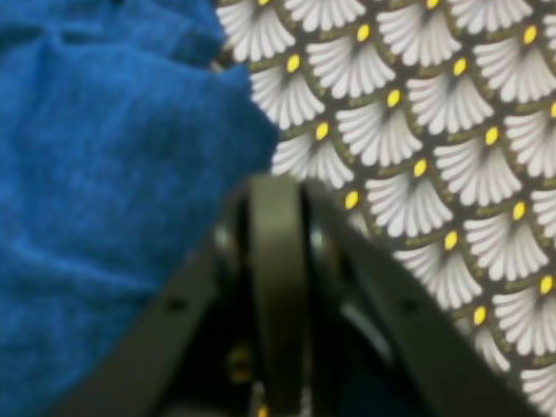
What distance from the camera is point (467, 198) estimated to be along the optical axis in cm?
20.1

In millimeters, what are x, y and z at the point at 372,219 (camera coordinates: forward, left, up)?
(202, -33, -4)

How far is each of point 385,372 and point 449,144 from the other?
0.474 feet

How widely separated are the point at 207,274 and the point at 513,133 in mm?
152

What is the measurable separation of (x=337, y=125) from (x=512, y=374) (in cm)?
10.5

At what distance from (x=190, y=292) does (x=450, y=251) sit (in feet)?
0.43

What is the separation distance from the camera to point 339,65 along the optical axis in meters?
0.21

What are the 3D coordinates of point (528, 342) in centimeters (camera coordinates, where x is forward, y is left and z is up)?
(19.2, -8.6, -4.6)

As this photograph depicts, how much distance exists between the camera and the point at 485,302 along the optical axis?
194 millimetres

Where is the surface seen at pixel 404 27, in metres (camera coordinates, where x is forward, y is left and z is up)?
(0.214, -0.046, 0.065)

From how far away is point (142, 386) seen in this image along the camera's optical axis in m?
0.07

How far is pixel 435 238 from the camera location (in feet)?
0.65

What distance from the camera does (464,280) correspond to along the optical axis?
0.20m

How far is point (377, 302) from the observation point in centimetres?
8.3

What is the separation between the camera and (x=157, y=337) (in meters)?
0.08

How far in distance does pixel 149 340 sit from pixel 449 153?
15.4cm

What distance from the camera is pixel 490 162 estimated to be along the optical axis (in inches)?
8.01
